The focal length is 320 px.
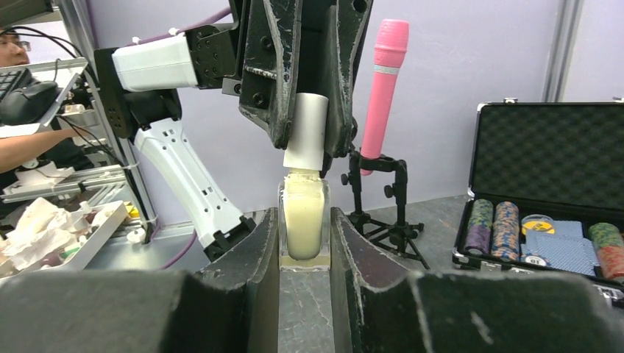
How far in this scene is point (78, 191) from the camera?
3.644 ft

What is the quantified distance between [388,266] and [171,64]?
353 millimetres

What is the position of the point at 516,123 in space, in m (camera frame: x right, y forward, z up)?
(0.429, 0.656, 0.112)

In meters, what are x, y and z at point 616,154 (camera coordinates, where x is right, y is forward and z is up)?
(0.564, 0.582, 0.043)

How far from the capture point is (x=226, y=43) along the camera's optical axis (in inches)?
10.50

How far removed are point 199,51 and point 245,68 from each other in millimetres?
150

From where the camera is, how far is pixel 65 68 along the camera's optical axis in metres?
0.596

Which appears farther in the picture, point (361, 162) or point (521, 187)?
point (521, 187)

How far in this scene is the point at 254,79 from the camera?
6.93 inches

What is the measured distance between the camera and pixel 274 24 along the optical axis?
0.442 ft

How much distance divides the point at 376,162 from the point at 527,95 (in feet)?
1.750

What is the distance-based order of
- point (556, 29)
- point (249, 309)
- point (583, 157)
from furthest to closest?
point (556, 29) → point (583, 157) → point (249, 309)

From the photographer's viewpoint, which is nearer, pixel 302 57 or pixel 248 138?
pixel 302 57

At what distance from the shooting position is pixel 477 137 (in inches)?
27.26

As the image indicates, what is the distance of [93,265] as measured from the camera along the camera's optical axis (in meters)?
0.682

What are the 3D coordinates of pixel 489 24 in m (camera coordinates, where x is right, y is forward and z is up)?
(0.396, 0.696, 0.338)

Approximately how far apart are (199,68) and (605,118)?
2.341ft

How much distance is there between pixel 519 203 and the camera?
644 millimetres

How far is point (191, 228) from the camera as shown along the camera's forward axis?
0.769 m

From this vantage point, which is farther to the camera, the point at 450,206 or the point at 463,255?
the point at 450,206

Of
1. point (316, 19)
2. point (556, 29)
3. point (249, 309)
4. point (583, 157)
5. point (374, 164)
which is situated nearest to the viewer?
point (249, 309)

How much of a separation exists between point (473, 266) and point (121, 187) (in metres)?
1.076

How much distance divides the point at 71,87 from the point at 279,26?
0.619 metres
